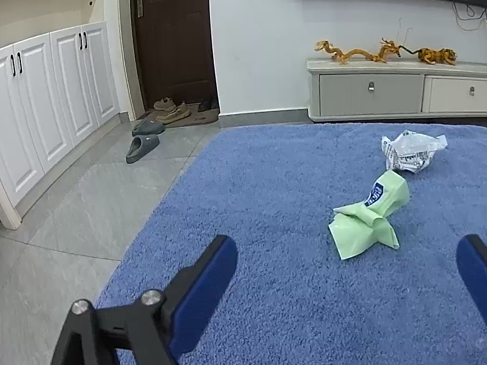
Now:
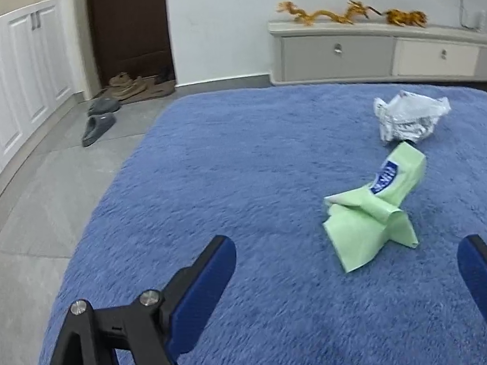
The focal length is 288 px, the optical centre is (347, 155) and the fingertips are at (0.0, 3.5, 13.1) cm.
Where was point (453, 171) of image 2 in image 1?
[442, 196]
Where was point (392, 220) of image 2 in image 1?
[377, 224]
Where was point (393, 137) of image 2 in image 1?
[394, 168]
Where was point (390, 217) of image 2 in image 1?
[375, 222]
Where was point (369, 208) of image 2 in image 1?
[361, 215]
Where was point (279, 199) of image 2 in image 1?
[301, 210]
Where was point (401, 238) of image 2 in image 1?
[386, 240]
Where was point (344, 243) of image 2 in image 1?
[342, 239]
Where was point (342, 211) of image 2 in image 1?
[344, 218]
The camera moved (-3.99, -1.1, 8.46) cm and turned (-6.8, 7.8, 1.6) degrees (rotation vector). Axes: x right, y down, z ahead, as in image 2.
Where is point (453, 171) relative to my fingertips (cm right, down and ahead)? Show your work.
In image 1: (442, 196)
Lens distortion: small
With the camera's turn undone = (442, 196) rotated by (6.8, -7.8, -1.6) degrees = (400, 159)
Disparity in x = 400 - 453 = -53 px
Pixels from centre = 400 - 347 = 53 px
Depth = (focal length * move right - pixels from centre * move ahead) / disparity = (288 * (-3.99) - 53 * 8.46) / (-53) = (-1149.12 - 448.38) / (-53) = -1597.5 / (-53) = 30.1 cm
Right of the camera: about 11.7 cm
Down from the camera: about 1.8 cm
Offset = (right, down, depth) - fingertips = (11.7, 1.8, 30.1) - (0.0, 3.5, 13.1) = (11.7, -1.7, 17.0) cm
Between the fingers? no
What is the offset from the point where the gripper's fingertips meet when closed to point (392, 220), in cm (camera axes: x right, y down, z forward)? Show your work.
In image 1: (377, 224)
Lens distortion: small
With the camera's turn undone = (377, 224) rotated by (6.8, -7.8, -1.6) degrees = (339, 188)
Disparity in x = 339 - 392 = -53 px
Pixels from centre = 339 - 347 = -8 px
Depth = (focal length * move right - pixels from centre * move ahead) / disparity = (288 * (-3.99) - (-8) * 8.46) / (-53) = (-1149.12 - (-67.68)) / (-53) = -1081.44 / (-53) = 20.4 cm
Right of the camera = (x - centre x) * depth / focal length = (392 - 347) * 20.4 / 288 = 3.2 cm
Down from the camera = (y - centre y) * depth / focal length = (220 - 155) * 20.4 / 288 = 4.6 cm
Offset = (right, down, depth) - fingertips = (3.2, 4.6, 20.4) - (0.0, 3.5, 13.1) = (3.2, 1.1, 7.3) cm
Between the fingers? no
